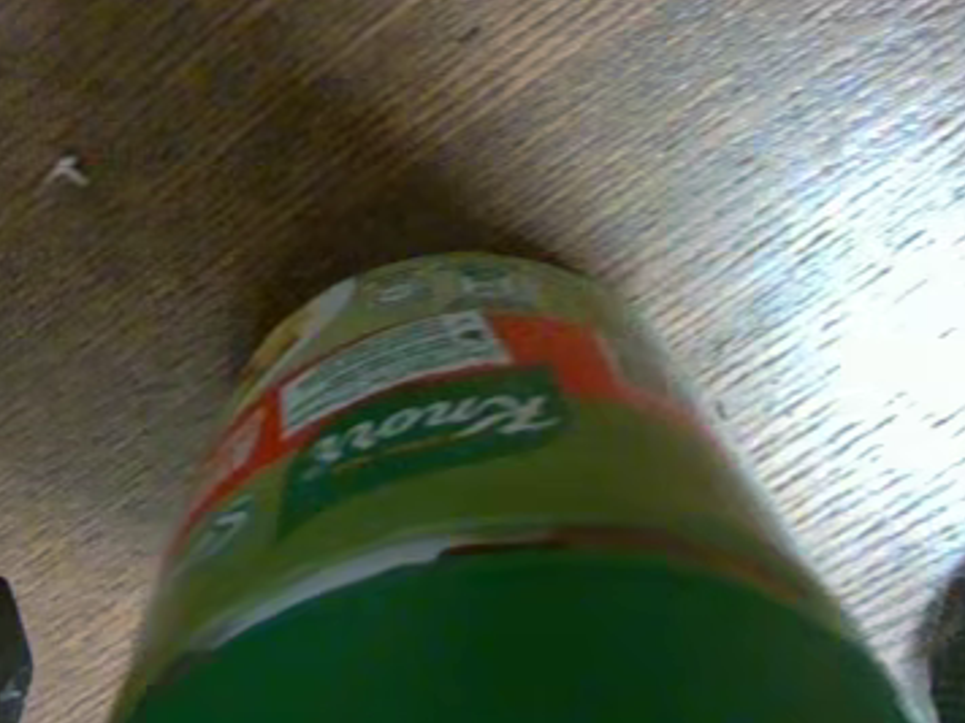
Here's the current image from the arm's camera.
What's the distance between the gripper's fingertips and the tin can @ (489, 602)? Around 45 millimeters
